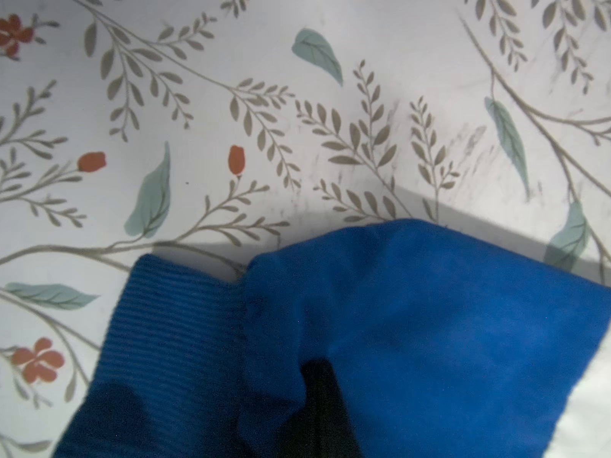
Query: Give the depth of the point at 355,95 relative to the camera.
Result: ~10 cm
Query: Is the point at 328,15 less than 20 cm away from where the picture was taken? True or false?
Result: true
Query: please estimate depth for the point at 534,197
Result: ~10 cm
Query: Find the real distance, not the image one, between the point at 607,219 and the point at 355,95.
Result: ~12 cm
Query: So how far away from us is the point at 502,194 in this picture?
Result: ~10 cm
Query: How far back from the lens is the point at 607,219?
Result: ~10 cm
